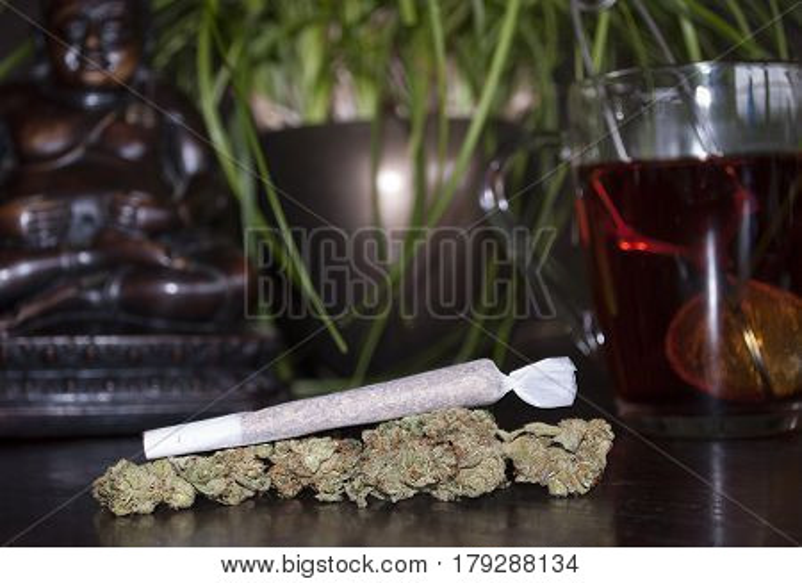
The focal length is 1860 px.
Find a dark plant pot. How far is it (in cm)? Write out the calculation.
Location: (350, 209)
Edge pixels: (350, 123), (401, 368)
Apparent size = sqrt((401 - 350)**2 + (368 - 123)**2) = 250 px
Real size ~ 9.5 cm
Distance from the camera = focal length * real size / apparent size = 1860 * 9.5 / 250 = 70.7 cm
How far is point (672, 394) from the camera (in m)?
0.59
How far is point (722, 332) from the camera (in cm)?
57.9
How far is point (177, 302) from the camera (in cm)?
63.3
